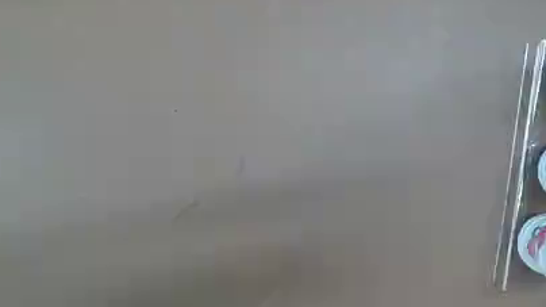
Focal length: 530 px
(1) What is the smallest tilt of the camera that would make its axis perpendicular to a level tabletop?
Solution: 7°
